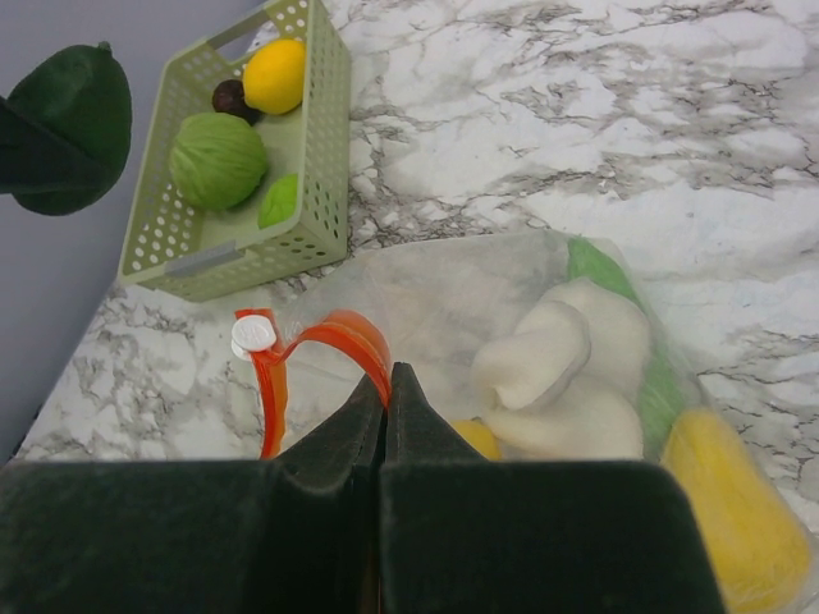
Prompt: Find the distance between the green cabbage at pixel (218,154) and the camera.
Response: It's 0.481m away.

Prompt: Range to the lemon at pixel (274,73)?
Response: 0.520m from the camera.

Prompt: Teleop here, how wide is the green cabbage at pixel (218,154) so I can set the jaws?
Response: My estimate is 0.091m.

